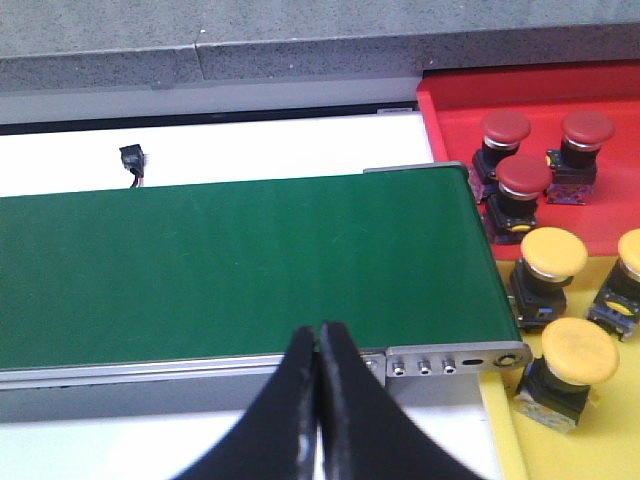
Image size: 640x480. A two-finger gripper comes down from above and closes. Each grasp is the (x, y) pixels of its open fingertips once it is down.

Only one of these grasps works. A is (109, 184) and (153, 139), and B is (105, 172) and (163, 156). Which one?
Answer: B

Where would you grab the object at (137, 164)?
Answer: [[113, 167], [155, 158]]

